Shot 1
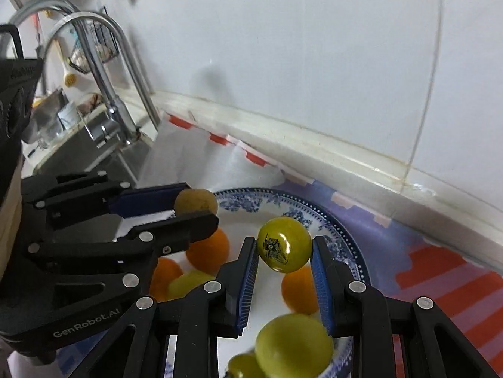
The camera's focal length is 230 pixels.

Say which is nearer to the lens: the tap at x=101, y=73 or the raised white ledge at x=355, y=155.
the raised white ledge
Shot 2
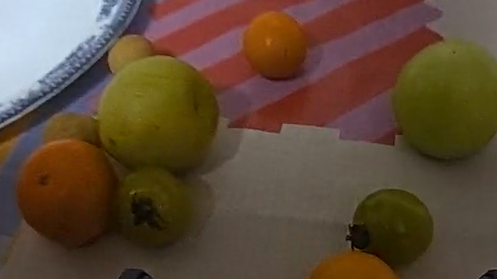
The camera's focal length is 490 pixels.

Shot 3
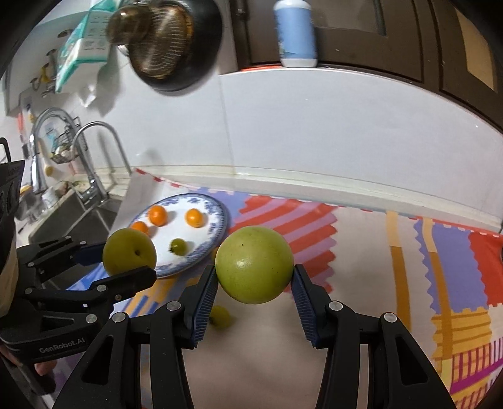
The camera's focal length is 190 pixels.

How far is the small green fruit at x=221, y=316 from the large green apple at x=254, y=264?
approx. 130 millimeters
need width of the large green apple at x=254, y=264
approx. 46 millimeters
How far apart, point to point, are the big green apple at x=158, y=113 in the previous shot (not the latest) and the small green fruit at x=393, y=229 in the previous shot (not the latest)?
approx. 94 millimeters
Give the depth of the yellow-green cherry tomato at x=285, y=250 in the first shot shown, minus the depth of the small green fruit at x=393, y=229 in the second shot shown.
-54 millimeters
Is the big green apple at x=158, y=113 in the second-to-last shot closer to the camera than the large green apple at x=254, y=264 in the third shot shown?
no
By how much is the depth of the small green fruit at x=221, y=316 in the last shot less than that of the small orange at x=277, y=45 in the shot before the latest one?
40 millimeters
